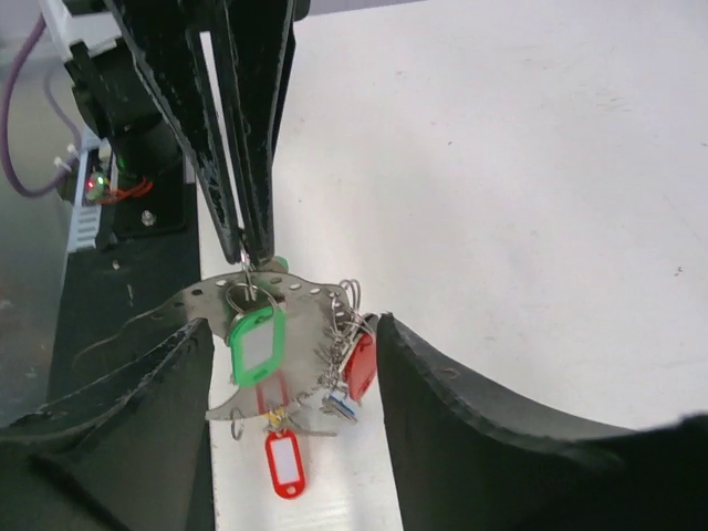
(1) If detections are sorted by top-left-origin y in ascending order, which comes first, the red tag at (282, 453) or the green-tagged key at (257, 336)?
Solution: the green-tagged key
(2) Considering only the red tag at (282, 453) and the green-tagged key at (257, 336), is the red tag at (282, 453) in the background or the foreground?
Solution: the background
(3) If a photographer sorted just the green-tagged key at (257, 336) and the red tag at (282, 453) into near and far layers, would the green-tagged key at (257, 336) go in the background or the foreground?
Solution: the foreground
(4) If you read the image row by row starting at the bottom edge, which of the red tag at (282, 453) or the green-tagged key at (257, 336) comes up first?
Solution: the red tag
